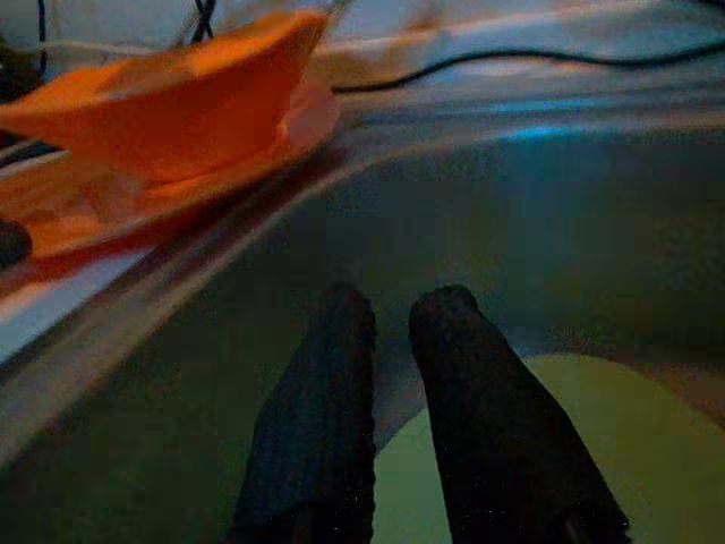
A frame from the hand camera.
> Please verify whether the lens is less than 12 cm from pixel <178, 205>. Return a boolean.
false
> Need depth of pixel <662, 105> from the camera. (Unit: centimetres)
22.4 cm
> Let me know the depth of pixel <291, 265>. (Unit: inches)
8.6 in
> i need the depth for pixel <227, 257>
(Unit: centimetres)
19.4 cm
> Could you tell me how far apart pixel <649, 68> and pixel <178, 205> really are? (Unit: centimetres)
27.3 cm
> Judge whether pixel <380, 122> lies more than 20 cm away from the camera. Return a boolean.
true
